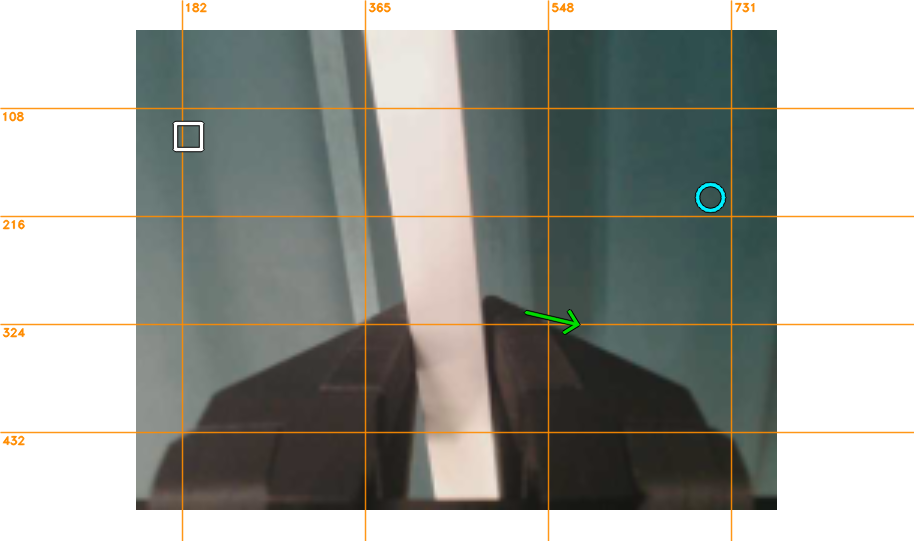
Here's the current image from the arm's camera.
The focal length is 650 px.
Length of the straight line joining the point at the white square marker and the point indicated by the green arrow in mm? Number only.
182
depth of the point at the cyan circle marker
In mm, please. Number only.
264
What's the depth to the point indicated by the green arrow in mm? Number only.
291
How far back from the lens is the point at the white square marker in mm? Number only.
259
